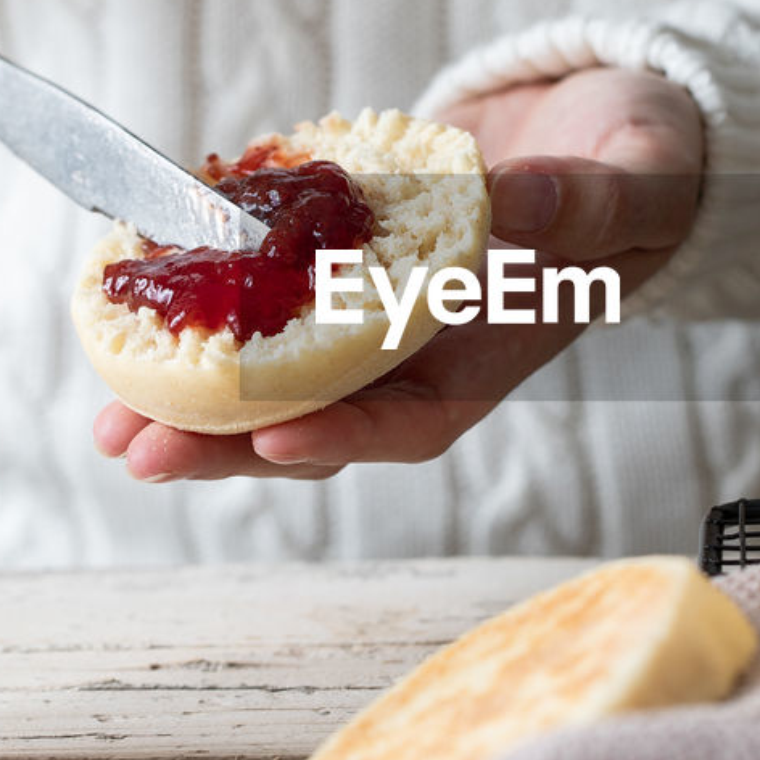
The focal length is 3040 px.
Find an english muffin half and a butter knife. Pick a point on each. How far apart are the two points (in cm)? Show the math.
English muffin half: pixel (308, 350), depth ~ 65.2 cm
Butter knife: pixel (94, 153), depth ~ 68.2 cm
Difference across the image ~ 6.6 cm
Depth difference = 68.2 - 65.2 = 3.0 cm
Total distance = sqrt(difference across the image**2 + depth difference**2) = sqrt(6.6**2 + 3.0**2) = 7.2 cm
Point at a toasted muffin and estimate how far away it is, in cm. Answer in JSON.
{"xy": [501, 707], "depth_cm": 54.7}
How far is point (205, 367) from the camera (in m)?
0.649
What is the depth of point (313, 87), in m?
0.858
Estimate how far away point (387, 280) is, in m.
0.659
